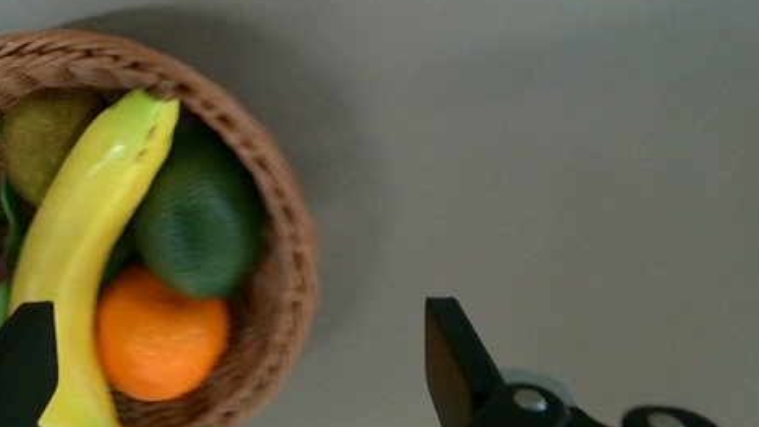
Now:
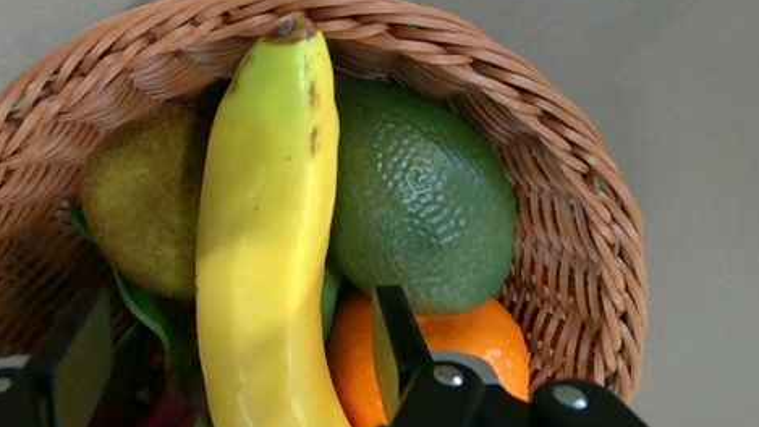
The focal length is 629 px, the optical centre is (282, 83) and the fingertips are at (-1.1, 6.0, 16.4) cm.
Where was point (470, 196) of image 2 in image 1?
[221, 232]
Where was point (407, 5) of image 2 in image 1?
[238, 112]
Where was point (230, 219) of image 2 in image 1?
[77, 174]
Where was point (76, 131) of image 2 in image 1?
[23, 78]
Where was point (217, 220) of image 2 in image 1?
[70, 172]
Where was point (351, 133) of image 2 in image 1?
[176, 161]
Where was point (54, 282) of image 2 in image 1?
out of view
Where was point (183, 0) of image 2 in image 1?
[118, 42]
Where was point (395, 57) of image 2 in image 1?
[221, 134]
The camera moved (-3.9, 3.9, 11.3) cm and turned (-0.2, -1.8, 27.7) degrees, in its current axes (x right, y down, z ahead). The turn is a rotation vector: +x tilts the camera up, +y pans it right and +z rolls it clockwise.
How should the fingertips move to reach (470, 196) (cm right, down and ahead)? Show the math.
Match in image 1: (221, 232)
Lens distortion: small
With the camera's turn undone = (221, 232) rotated by (0.2, 1.8, -27.7) degrees = (316, 236)
Shift in x = 316 − 470 = -154 px
Pixels from centre = 316 − 282 = 34 px
Depth = (focal length × move right − pixels from centre × move ahead) ÷ shift = (629 × (-3.9) − 34 × 11.3) ÷ (-154) = (-2453.1 − 384.2) ÷ (-154) = -2837.3 ÷ (-154) = 18.4 cm
Right of the camera = (x − centre x) × depth ÷ focal length = (470 − 282) × 18.4 ÷ 629 = 5.5 cm
Down from the camera = (y − centre y) × depth ÷ focal length = (196 − 83) × 18.4 ÷ 629 = 3.3 cm
From the fingertips = (right, down, depth) − fingertips = (5.5, 3.3, 18.4) − (-1.1, 6.0, 16.4) = (6.6, -2.7, 2.0) cm
Between the fingers? no
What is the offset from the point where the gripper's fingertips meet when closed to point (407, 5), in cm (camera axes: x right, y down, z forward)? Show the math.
Match in image 1: (238, 112)
Lens distortion: small
With the camera's turn undone = (238, 112) rotated by (0.2, 1.8, -27.7) degrees = (275, 122)
Shift in x = 275 − 407 = -132 px
Pixels from centre = 275 − 282 = -7 px
Depth = (focal length × move right − pixels from centre × move ahead) ÷ shift = (629 × (-3.9) − (-7) × 11.3) ÷ (-132) = (-2453.1 − (-79.1)) ÷ (-132) = -2374 ÷ (-132) = 18.0 cm
Right of the camera = (x − centre x) × depth ÷ focal length = (407 − 282) × 18.0 ÷ 629 = 3.6 cm
Down from the camera = (y − centre y) × depth ÷ focal length = (5 − 83) × 18.0 ÷ 629 = -2.2 cm
From the fingertips = (right, down, depth) − fingertips = (3.6, -2.2, 18.0) − (-1.1, 6.0, 16.4) = (4.7, -8.2, 1.6) cm
Between the fingers? no
